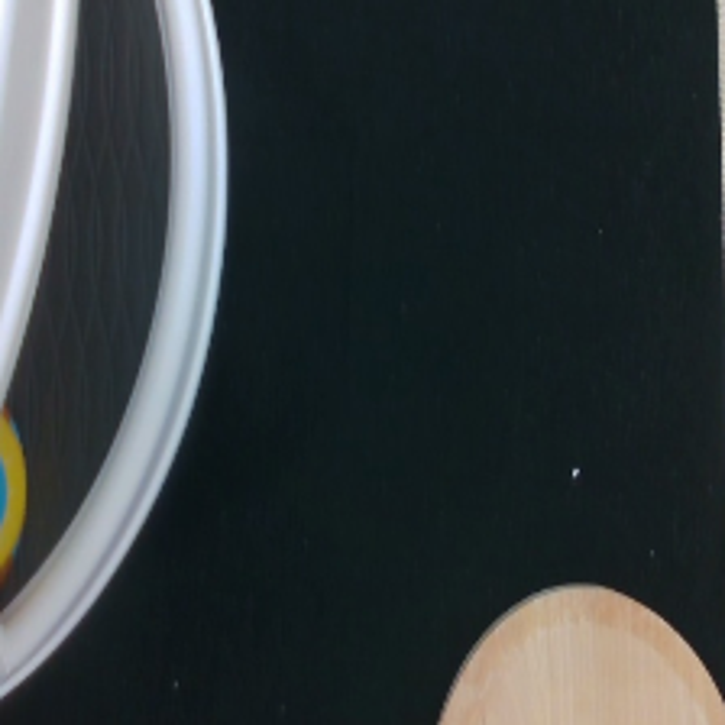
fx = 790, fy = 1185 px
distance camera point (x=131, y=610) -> Approximately 318 mm
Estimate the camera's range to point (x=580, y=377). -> Approximately 320 mm
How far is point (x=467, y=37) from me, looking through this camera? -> Approximately 325 mm
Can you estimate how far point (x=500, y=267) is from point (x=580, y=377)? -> Approximately 44 mm
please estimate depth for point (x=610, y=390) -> Approximately 320 mm
